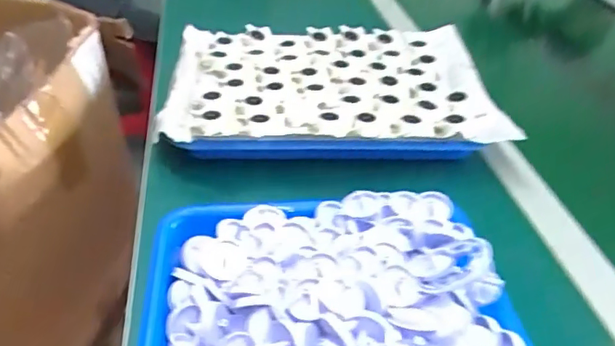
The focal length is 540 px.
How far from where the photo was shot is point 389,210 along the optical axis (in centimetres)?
45.0

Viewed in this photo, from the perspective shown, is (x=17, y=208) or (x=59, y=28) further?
(x=59, y=28)

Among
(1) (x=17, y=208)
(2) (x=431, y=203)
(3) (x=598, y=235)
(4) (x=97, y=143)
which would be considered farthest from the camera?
(3) (x=598, y=235)

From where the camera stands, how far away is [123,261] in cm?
74.1

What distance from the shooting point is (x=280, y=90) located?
592mm

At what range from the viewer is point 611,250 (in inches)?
81.36

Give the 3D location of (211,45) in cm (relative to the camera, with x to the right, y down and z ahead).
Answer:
(-11.9, -15.8, 66.8)

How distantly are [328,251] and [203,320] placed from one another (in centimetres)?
10.3

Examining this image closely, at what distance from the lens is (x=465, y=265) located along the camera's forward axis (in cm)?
38.0

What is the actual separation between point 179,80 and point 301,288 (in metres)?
0.351

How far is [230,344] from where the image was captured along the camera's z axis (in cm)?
35.1

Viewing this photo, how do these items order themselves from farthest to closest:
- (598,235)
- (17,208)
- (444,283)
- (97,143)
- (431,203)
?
(598,235), (97,143), (17,208), (431,203), (444,283)

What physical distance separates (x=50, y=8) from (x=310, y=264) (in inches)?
20.38

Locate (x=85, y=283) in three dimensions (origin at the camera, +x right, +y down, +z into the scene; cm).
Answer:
(-29.8, 14.8, 72.4)

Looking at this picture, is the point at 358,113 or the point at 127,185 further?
the point at 127,185

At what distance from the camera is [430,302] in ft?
1.240

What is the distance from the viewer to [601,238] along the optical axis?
206.8cm

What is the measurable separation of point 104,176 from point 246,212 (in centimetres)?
29.0

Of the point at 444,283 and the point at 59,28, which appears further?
the point at 59,28

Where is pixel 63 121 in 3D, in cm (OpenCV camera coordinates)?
(-27.1, -5.8, 59.8)

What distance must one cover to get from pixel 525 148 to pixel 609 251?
53.3 cm

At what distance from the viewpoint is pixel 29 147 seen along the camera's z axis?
0.518 m

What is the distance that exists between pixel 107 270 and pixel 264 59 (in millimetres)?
360
